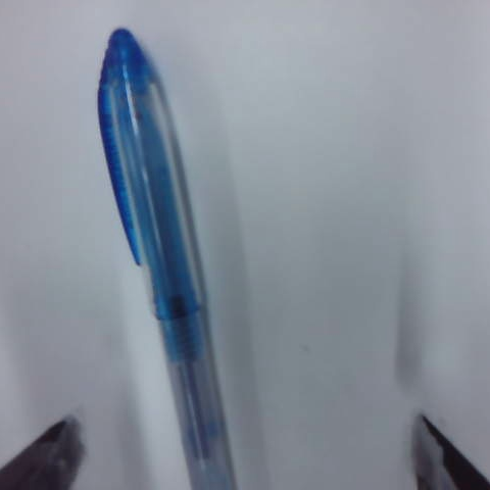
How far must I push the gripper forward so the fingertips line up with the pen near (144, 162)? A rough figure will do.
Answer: Projected onto the approach axis, the distance from the fingertips to the pen near (144, 162) comes to 4 cm.
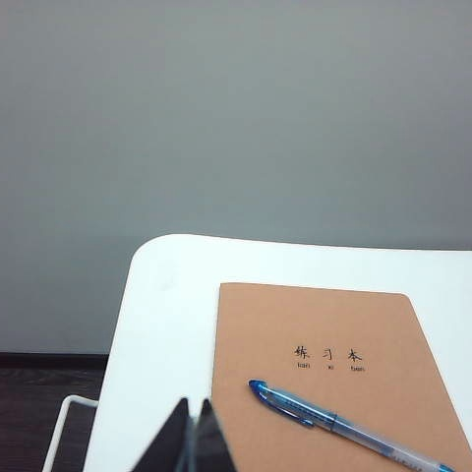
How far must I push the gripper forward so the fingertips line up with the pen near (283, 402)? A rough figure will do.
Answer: Projected onto the approach axis, the distance from the fingertips to the pen near (283, 402) comes to 15 cm.
